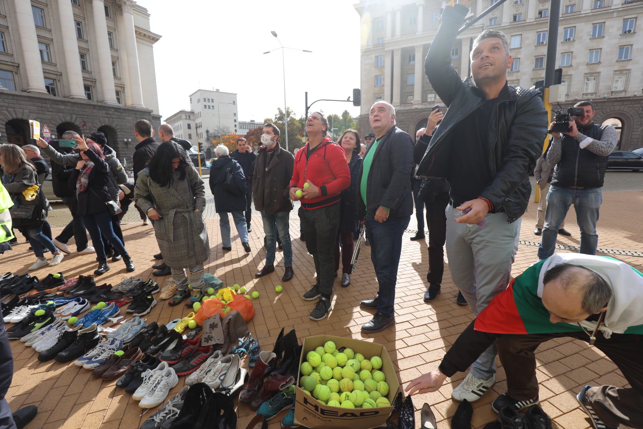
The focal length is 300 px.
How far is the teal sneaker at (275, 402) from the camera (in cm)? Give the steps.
Opposite edges: (256, 414), (294, 390)
Physical size across the line of sight ≈ 32.9 cm
Size in the image = √((294 - 256)² + (414 - 390)²) = 45 px
Depth = focal length · physical size / size in the image = 300 · 32.9 / 45 = 219.3 cm
